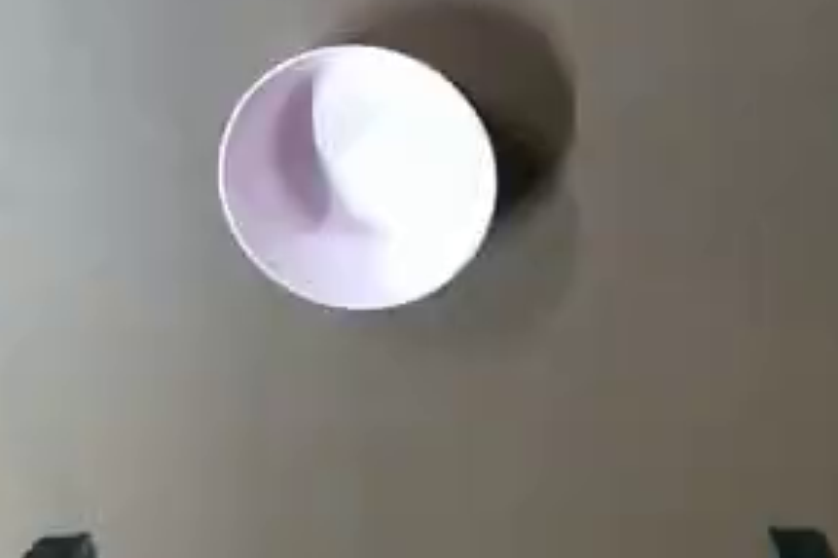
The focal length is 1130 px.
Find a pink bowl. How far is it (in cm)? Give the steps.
Position in the image: (360, 173)
Endpoints: (217, 176), (497, 176)
Size in pixels = 497 - 217 = 280 px
Physical size ≈ 12.2 cm
Depth = focal length × physical size / size in pixels = 1130 × 12.2 / 280 = 49.2 cm
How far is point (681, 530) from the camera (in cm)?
57.9
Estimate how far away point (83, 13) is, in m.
0.506
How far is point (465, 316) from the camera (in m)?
0.547
